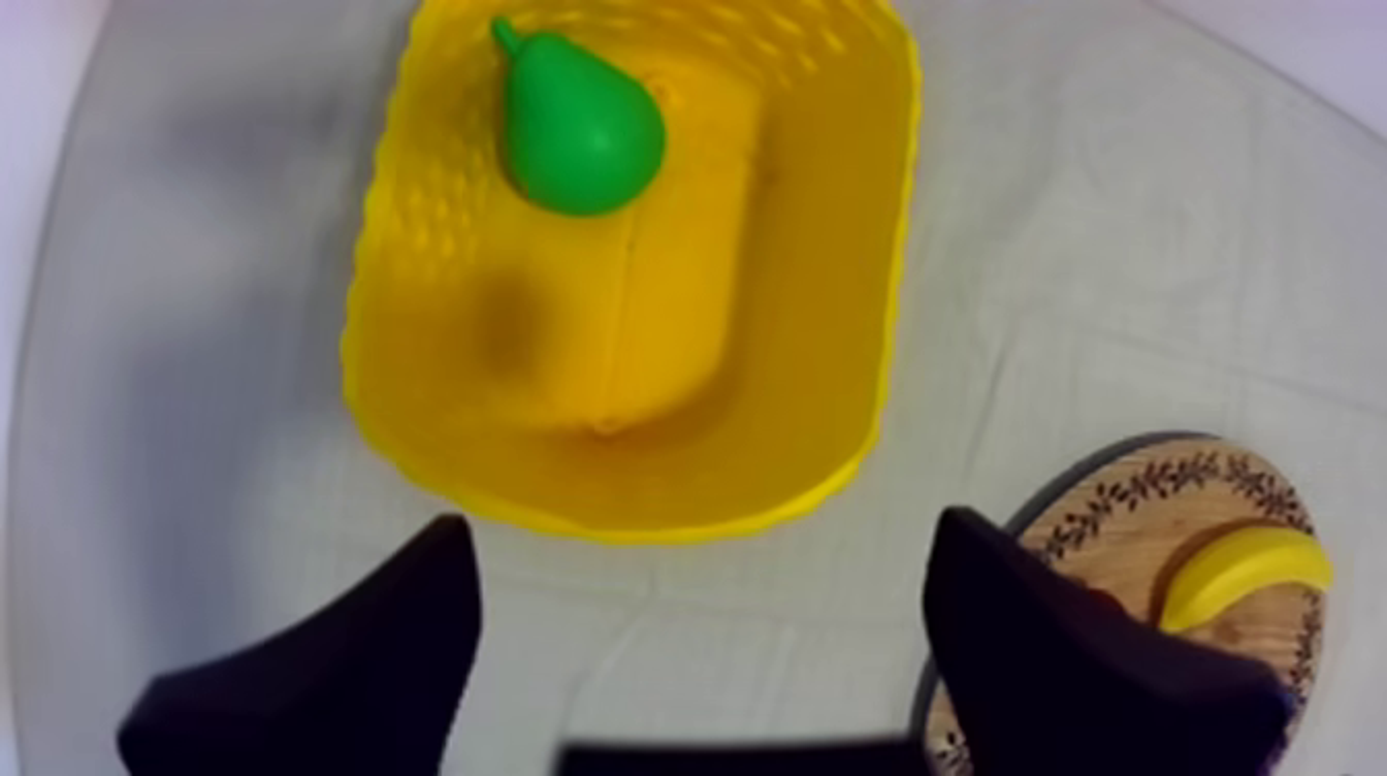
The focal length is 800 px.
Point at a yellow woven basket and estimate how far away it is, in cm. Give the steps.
Location: (855, 393)
Edges: (356, 272), (900, 272)
Apparent span = 900 - 356 = 544 px
Real span ~ 19.3 cm
Distance = focal length * real span / apparent span = 800 * 19.3 / 544 = 28.4 cm
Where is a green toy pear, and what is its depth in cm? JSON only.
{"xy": [578, 137], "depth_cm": 31.4}
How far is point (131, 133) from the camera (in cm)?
34.7
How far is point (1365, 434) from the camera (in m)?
0.430
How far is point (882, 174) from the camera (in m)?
0.291
